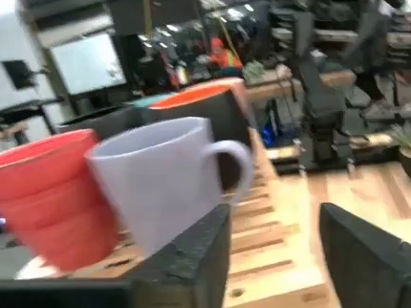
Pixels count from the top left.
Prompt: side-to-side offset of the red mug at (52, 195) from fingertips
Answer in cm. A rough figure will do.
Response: Roughly 15 centimeters left.

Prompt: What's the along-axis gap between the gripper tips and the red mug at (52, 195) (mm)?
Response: 107 millimeters.

